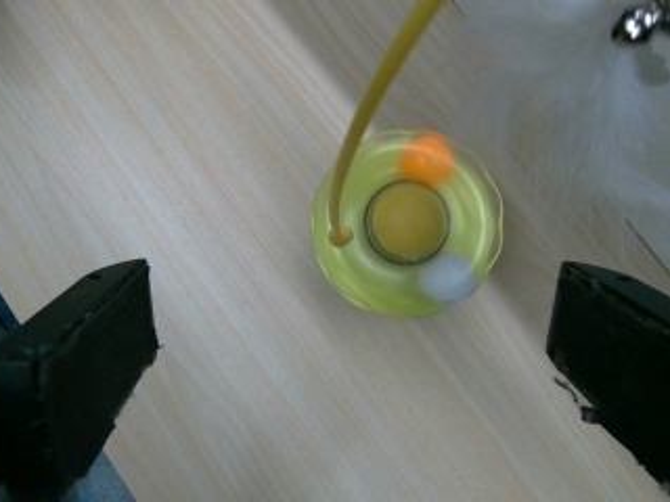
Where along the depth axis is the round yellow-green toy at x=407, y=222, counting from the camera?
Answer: 203 millimeters
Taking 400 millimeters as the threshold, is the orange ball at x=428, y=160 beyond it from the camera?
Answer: no
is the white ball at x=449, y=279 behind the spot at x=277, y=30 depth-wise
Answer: no
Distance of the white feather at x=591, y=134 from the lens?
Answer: 253 millimeters
